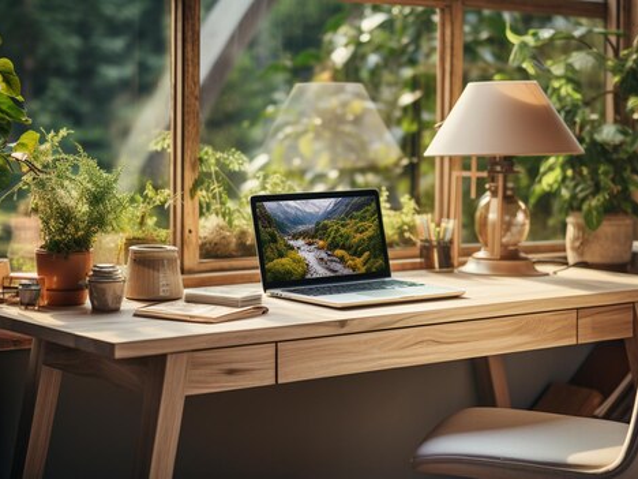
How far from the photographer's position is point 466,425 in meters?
2.95

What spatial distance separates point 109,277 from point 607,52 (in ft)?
7.47

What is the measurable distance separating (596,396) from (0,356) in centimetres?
196

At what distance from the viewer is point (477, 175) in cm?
354

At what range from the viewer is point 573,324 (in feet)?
10.4

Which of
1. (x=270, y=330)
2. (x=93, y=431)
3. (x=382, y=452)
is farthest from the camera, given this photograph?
(x=382, y=452)

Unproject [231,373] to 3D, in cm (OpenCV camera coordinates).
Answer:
(-19, 29, 256)

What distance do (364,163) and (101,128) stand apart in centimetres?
93

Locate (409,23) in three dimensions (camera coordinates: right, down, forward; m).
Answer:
(0.30, -0.71, 3.88)

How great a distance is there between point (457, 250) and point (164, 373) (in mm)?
1551

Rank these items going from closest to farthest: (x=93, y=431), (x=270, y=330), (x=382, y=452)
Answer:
(x=270, y=330)
(x=93, y=431)
(x=382, y=452)

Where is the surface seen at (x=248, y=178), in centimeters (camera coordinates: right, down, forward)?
(-21, -18, 353)

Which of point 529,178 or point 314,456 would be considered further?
point 529,178

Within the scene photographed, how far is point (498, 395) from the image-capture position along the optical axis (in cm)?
376

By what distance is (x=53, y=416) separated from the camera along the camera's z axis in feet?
9.86

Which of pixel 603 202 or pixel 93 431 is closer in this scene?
pixel 93 431

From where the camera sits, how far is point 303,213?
3156 mm

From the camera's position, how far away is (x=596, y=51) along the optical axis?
151 inches

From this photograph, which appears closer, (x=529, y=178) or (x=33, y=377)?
(x=33, y=377)

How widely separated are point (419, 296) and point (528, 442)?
18.3 inches

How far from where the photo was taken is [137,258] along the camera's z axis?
2.94m

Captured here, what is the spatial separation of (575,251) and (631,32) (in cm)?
90

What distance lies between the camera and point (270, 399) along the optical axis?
11.1 ft
